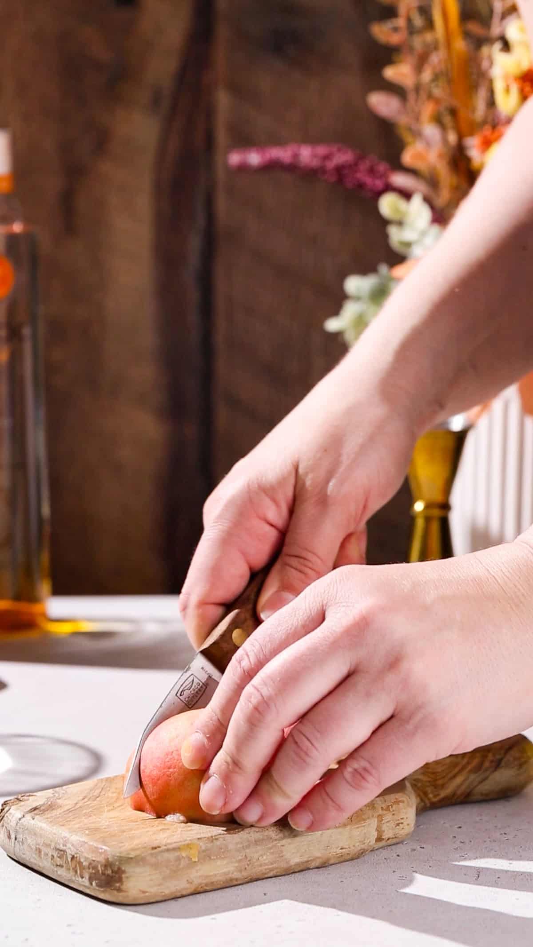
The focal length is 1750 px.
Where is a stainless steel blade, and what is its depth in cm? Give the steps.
Position in the image: (176, 703)
Opposite edges: (123, 794), (208, 661)
Size in pixels = √((208 − 123)² + (794 − 661)²) = 158 px
Physical size ≈ 7.2 cm
Depth = focal length × physical size / size in pixels = 1750 × 7.2 / 158 = 79.7 cm
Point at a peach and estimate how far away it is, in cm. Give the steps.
Position in the image: (170, 774)
Opposite edges: (166, 720), (174, 814)
Size in pixels = √((174 − 166)² + (814 − 720)²) = 94 px
Physical size ≈ 4.1 cm
Depth = focal length × physical size / size in pixels = 1750 × 4.1 / 94 = 76.3 cm
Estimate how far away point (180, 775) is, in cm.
75.3
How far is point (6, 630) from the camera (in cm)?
115.1
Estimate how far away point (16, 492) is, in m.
1.12
